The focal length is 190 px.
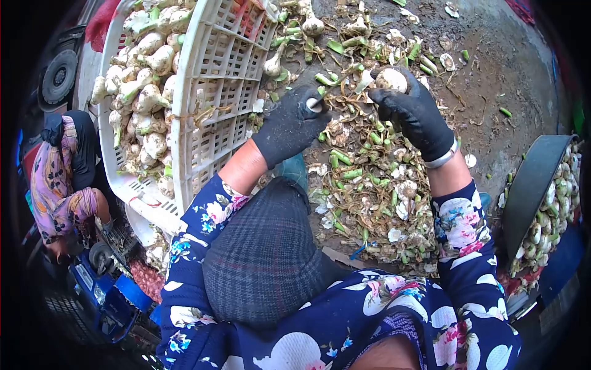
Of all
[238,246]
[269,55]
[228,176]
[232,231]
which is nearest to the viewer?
[238,246]

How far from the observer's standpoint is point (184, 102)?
0.635 ft

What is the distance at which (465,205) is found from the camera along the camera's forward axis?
0.615ft

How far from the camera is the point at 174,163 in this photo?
0.726 ft

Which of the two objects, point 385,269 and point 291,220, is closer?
point 291,220

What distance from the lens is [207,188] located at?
0.240 metres

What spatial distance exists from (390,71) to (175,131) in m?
0.293

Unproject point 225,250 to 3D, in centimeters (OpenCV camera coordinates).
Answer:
(-8.9, 6.8, 18.1)

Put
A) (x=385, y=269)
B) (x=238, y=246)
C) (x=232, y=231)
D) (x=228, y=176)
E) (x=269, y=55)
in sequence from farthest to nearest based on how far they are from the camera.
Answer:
(x=385, y=269), (x=269, y=55), (x=228, y=176), (x=232, y=231), (x=238, y=246)

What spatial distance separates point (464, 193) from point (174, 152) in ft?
1.311

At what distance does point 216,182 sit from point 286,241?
0.126m

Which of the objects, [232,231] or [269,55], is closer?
[232,231]

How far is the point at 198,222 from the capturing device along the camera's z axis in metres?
0.225

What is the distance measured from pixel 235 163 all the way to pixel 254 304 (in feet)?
0.589

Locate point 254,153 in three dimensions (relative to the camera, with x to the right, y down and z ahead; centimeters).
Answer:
(-6.9, -4.3, 23.5)

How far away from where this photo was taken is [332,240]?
62.9 cm

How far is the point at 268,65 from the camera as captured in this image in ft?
1.176

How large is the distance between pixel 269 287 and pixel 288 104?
208mm

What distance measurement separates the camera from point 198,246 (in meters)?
0.211

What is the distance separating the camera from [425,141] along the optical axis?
0.657 ft

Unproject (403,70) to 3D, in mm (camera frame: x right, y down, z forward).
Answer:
(130, -159, 199)

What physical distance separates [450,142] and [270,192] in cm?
28.1
